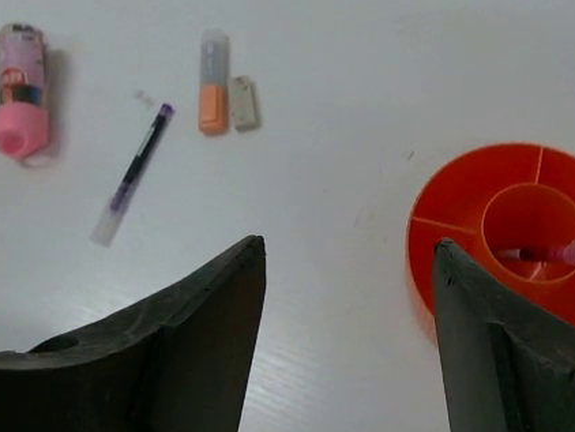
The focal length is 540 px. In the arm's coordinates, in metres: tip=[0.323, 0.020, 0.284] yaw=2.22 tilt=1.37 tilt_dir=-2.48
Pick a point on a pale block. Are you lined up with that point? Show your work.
Pale block: pixel (243, 101)
Where the gripper would land, going straight down: (376, 385)
Gap right in the picture ≈ -0.121 m
Gap up in the picture ≈ 0.244 m
Picture right, in the arm's axes = (cos(yaw), sin(yaw)) = (cos(2.22), sin(2.22)) = (-0.605, 0.797)
Picture up, in the arm's axes = (-sin(yaw), cos(yaw)) = (-0.797, -0.605)
Move = gap right × picture right + gap up × picture up = -0.121 × (-0.605, 0.797) + 0.244 × (-0.797, -0.605) = (-0.121, -0.244) m
Goal = tip + move = (0.323, 0.020) + (-0.121, -0.244) = (0.202, -0.224) m
Length of the move = √((-0.121)² + (-0.244)²) = 0.272 m
Lined up (within 0.02 m)? 0.272 ≥ 0.02, so no
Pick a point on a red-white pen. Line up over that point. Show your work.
Red-white pen: pixel (574, 255)
Where the gripper would land, going straight down: (376, 385)
Gap right in the picture ≈ 0.114 m
Gap up in the picture ≈ 0.051 m
Picture right, in the arm's axes = (cos(yaw), sin(yaw)) = (cos(2.22), sin(2.22)) = (-0.605, 0.797)
Picture up, in the arm's axes = (-sin(yaw), cos(yaw)) = (-0.797, -0.605)
Move = gap right × picture right + gap up × picture up = 0.114 × (-0.605, 0.797) + 0.051 × (-0.797, -0.605) = (-0.110, 0.060) m
Goal = tip + move = (0.323, 0.020) + (-0.110, 0.060) = (0.213, 0.080) m
Length of the move = √((-0.110)² + 0.060²) = 0.125 m
Lined up before moving (within 0.02 m)? 0.125 ≥ 0.02, so no
